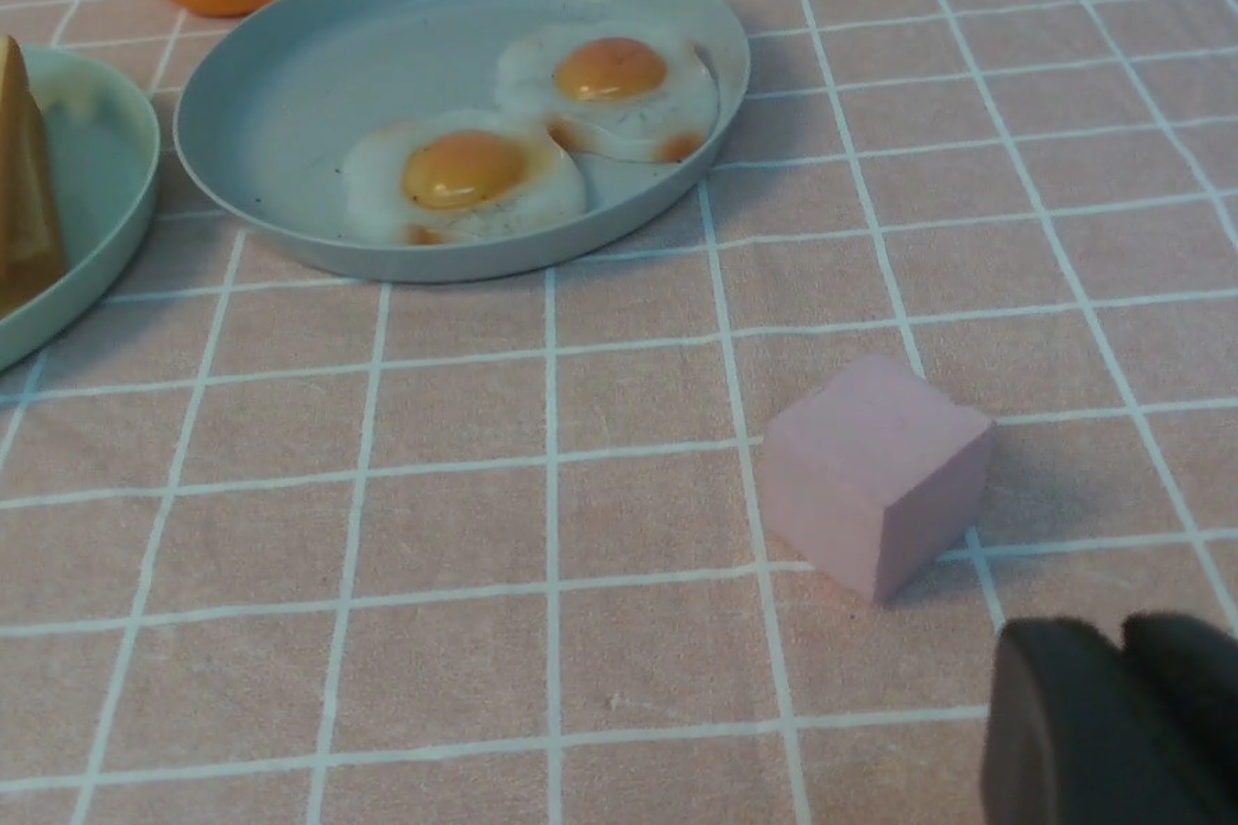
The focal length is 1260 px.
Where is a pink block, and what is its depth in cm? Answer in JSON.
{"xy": [877, 451], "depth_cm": 26.2}
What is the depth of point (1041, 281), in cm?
35.0
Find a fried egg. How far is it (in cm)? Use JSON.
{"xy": [461, 176], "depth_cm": 39.3}
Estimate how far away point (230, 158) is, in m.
0.42
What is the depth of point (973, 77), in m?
0.43
